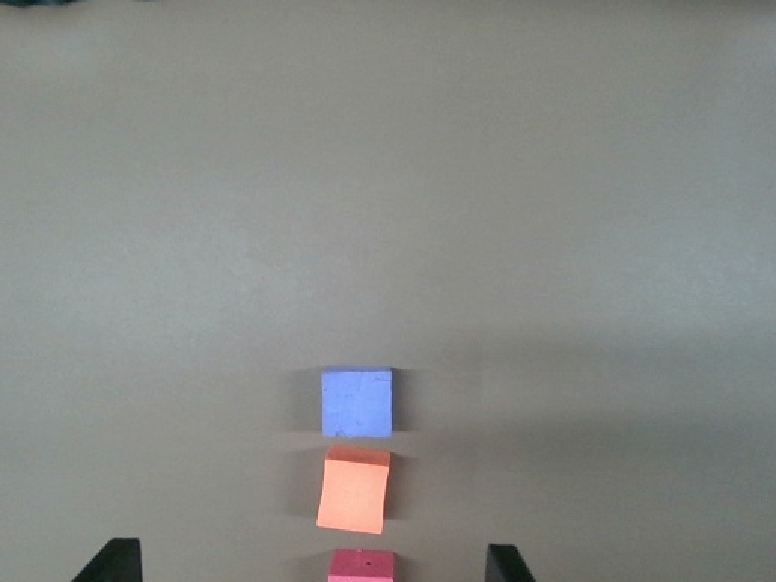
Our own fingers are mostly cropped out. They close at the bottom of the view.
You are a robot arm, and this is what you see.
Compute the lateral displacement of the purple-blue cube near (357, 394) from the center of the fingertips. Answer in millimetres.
Approximately 15 mm right.
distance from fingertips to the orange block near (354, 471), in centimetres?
The orange block near (354, 471) is 36.5 cm away.
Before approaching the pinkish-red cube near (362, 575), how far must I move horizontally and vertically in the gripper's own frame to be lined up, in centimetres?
Go 2.0 cm right and 17.1 cm down.
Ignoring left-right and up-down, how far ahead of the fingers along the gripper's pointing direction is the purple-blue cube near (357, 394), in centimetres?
Still 35.7 cm.
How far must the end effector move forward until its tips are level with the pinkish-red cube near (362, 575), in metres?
About 0.359 m.
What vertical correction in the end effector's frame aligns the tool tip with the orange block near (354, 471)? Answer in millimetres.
Move the gripper 73 mm down.
